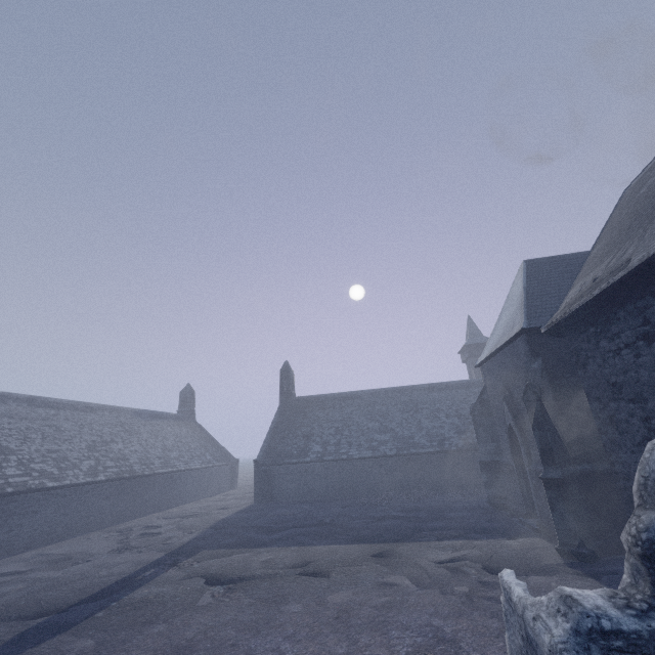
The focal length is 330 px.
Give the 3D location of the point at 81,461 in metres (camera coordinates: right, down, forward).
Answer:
(-16.57, 8.99, 22.05)

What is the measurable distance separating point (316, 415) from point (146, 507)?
15.5m

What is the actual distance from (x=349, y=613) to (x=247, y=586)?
377cm

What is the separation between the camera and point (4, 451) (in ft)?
60.6

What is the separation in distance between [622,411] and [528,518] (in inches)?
326

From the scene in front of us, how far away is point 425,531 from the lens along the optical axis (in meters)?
14.5

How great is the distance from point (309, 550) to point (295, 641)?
21.6ft

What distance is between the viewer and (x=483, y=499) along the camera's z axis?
2042cm

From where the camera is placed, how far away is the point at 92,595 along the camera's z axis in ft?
34.0

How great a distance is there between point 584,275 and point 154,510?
3165 centimetres

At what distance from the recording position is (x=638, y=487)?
4211 mm

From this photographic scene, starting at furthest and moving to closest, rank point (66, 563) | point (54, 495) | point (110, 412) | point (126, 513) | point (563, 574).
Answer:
point (110, 412), point (126, 513), point (54, 495), point (66, 563), point (563, 574)

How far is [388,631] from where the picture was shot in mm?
7039

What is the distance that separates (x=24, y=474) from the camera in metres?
18.0

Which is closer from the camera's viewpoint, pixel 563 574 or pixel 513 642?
pixel 513 642

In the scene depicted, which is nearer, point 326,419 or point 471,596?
point 471,596

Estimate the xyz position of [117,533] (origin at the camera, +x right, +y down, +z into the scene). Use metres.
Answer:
(-12.32, 12.08, 19.19)

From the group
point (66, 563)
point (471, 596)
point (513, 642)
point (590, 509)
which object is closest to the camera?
point (513, 642)

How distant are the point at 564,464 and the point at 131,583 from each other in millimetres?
15110

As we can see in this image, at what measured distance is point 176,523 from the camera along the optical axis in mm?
20812

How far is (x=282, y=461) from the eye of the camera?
1073 inches

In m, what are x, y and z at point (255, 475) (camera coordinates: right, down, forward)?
(-5.94, 12.18, 26.97)
